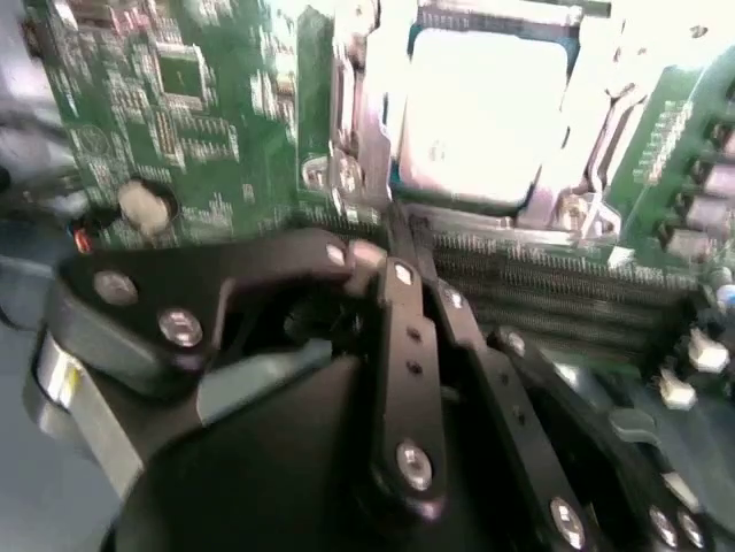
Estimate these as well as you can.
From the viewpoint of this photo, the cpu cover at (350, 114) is 13.3 centimeters away.
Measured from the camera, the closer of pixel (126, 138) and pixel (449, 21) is pixel (449, 21).
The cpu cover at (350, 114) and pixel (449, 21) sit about 3.6 centimeters from each other.
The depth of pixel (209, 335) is 7.3 centimeters.
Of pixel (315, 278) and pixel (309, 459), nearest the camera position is pixel (309, 459).
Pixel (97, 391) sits 6.7 centimeters from the camera.
